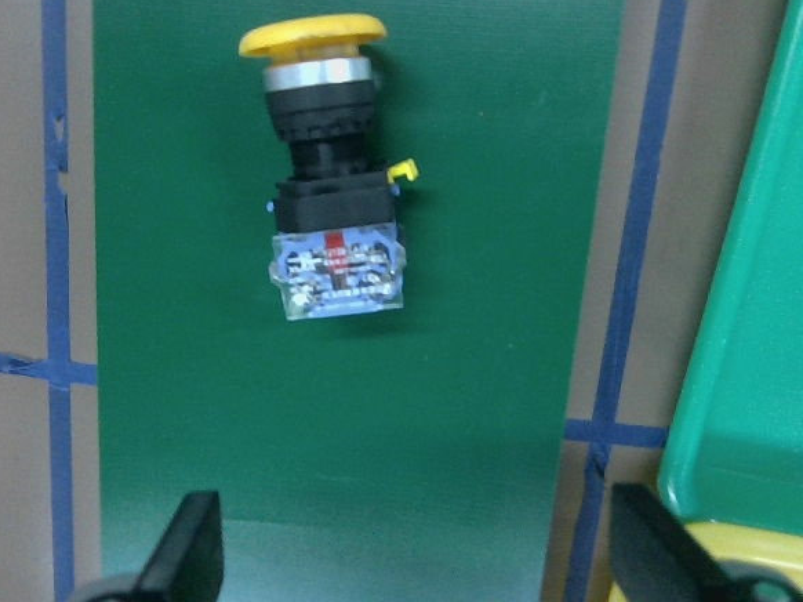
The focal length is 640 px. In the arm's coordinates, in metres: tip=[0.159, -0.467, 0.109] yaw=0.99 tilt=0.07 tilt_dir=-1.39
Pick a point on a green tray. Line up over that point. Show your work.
Green tray: at (734, 456)
Where the gripper would land: (409, 429)
Offset right in the picture ≈ 0.137 m
Offset up in the picture ≈ -0.041 m
Picture right, in the arm's axes = (cos(yaw), sin(yaw)) = (cos(0.99), sin(0.99)) = (0.549, 0.836)
Picture up, in the arm's axes = (-sin(yaw), cos(yaw)) = (-0.836, 0.549)
Move = offset right * picture right + offset up * picture up = 0.137 * (0.549, 0.836) + (-0.041) * (-0.836, 0.549) = (0.109, 0.092) m
Goal = tip + move = (0.159, -0.467) + (0.109, 0.092) = (0.268, -0.375) m
Length of the move = sqrt(0.109^2 + 0.092^2) = 0.143 m
Lined up to begin with (within 0.02 m)? 0.143 >= 0.02, so no
